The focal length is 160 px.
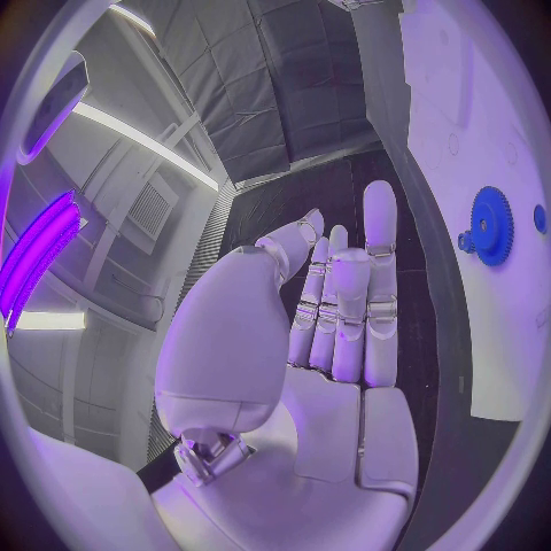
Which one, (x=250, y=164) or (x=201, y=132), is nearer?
(x=250, y=164)

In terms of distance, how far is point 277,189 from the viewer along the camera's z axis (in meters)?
1.210

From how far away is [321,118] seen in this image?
870mm

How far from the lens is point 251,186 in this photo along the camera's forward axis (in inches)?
56.19

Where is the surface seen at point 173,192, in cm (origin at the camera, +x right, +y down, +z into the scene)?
(-149.5, -97.0, 181.0)

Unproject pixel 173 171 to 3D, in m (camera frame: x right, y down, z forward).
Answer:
(-1.514, -1.223, 1.763)

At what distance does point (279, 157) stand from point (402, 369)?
140.8 centimetres

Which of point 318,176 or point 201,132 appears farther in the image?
point 201,132

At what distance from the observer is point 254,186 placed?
1407 millimetres

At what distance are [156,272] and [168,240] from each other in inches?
14.81

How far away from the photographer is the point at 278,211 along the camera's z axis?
3.589ft

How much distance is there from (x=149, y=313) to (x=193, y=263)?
732 mm

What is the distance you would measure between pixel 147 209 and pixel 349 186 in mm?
2164

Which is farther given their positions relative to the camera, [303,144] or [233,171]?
[233,171]

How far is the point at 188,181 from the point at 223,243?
1548mm

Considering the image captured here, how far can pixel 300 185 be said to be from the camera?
3.627 ft

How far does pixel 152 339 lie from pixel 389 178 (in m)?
2.295

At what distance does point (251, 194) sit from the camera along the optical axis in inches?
53.93

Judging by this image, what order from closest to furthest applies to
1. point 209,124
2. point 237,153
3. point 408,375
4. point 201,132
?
1. point 408,375
2. point 209,124
3. point 237,153
4. point 201,132

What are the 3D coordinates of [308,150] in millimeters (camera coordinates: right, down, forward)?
(247, -828, 1106)

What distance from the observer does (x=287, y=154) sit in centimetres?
114.6

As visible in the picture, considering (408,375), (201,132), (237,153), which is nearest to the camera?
(408,375)

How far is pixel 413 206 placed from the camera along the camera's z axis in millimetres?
240
